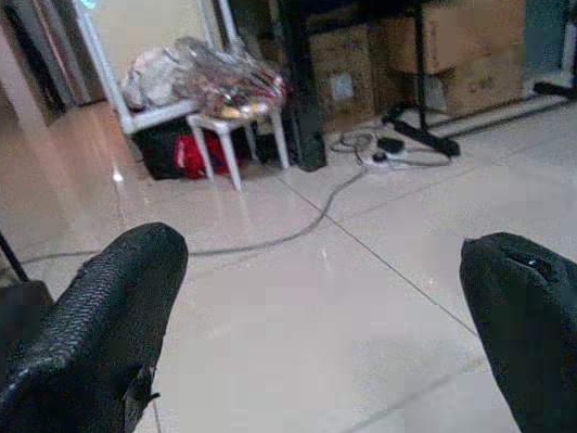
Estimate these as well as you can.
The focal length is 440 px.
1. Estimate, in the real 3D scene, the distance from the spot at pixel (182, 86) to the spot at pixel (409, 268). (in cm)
The distance is about 103.3 cm.
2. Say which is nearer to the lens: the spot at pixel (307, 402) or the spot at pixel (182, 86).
The closer one is the spot at pixel (307, 402).
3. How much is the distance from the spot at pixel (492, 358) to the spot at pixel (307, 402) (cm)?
Looks like 68.7 cm.
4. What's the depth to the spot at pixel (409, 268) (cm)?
About 95.2 cm.
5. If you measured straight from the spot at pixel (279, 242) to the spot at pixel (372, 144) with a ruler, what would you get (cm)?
About 63.8 cm apart.
